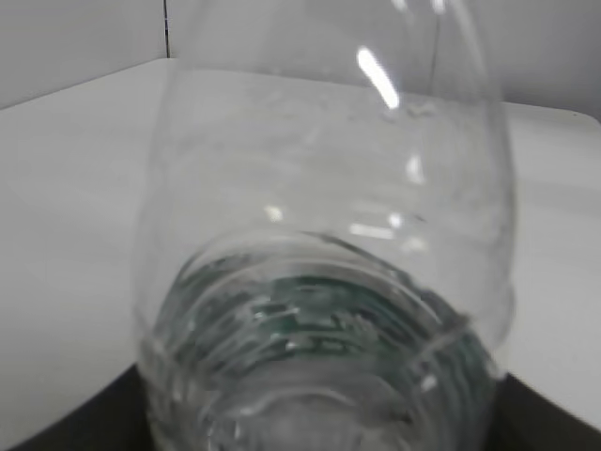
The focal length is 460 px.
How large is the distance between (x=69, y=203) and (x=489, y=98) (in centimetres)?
49.0

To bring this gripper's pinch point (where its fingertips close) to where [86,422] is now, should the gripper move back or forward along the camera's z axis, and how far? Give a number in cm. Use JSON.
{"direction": "back", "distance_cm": 4.7}

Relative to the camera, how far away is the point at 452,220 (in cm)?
32.7

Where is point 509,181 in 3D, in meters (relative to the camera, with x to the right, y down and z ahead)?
(0.174, -0.024, 0.387)

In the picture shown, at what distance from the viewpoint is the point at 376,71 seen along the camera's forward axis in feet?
1.861

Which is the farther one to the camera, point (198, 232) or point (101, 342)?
point (198, 232)

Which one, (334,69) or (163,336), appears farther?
(334,69)

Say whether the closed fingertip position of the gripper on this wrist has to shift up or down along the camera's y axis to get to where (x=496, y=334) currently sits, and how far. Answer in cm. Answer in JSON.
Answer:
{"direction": "down", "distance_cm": 2.6}

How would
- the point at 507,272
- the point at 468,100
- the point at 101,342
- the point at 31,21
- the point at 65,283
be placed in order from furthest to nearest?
1. the point at 468,100
2. the point at 31,21
3. the point at 507,272
4. the point at 65,283
5. the point at 101,342

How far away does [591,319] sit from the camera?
242 millimetres

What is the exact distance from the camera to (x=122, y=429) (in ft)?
0.234

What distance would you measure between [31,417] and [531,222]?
1.027 ft

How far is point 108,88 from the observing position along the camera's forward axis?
0.532 metres

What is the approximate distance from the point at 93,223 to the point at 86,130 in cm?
16.7

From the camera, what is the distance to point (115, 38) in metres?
0.585

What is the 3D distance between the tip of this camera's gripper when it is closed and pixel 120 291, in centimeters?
14.7

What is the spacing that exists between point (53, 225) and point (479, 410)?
10.68 inches

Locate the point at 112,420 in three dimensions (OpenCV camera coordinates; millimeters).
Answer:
(-30, 33, 73)

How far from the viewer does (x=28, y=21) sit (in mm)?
462

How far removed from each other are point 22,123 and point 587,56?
62.0 cm

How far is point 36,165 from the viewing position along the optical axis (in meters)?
0.350

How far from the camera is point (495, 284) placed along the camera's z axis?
0.266 m

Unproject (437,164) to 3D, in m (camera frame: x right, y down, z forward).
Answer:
(0.120, -0.040, 0.406)

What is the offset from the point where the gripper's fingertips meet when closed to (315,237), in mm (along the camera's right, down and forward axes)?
(7, -18, 173)

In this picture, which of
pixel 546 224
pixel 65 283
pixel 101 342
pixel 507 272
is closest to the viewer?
pixel 101 342

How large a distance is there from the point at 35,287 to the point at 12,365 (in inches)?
2.04

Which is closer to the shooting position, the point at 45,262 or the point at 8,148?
the point at 45,262
